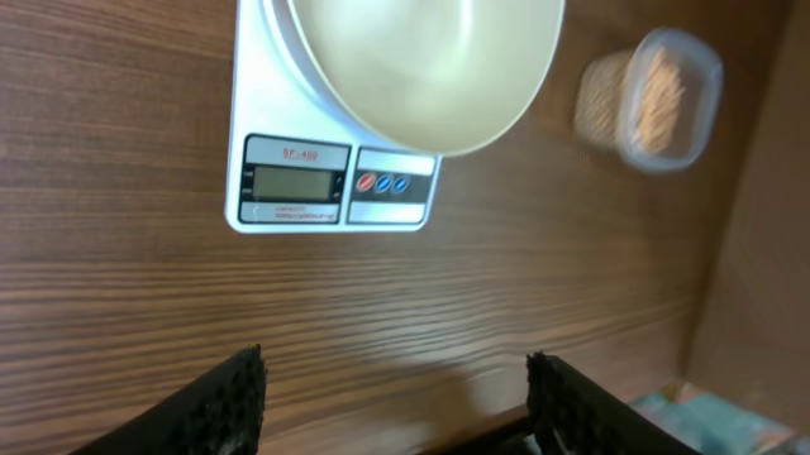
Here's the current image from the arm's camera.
If the robot was trying to centre the display, did its aim overshoot to the right? yes
From the wrist camera's view, on which side of the gripper, right or left, could another object sit while sharing the display's side? left
